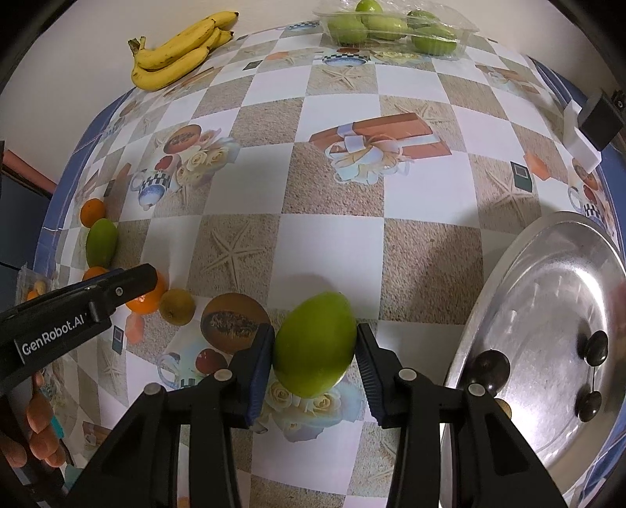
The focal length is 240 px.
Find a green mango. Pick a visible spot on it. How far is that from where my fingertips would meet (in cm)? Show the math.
Where the fingertips would meet: pixel (313, 334), depth: about 12.9 cm
Green mango: pixel (313, 346), depth: about 9.4 cm
Ahead = object depth - fingertip depth = 9.4 - 12.9 = -3.5 cm
Right of the fingertips: about 0.0 cm
Down from the fingertips: about -0.5 cm
Total distance = sqrt(ahead^2 + right^2 + down^2) = sqrt((-3.5)^2 + 0.0^2 + (-0.5)^2) = 3.5 cm
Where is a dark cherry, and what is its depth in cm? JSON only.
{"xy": [490, 369], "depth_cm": 9.0}
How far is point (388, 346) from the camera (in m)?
0.12
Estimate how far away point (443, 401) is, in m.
0.06
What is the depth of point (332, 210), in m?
0.15
